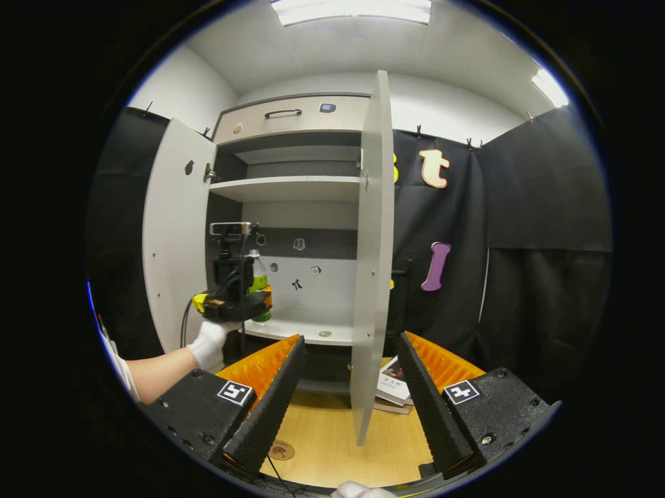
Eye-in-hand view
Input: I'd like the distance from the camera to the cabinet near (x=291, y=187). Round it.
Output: 21 inches
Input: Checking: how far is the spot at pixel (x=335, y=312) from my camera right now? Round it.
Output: 30 inches
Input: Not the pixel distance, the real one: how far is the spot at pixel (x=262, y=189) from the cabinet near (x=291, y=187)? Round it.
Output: 4 inches
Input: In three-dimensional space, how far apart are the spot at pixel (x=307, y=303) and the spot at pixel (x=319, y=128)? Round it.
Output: 28 inches
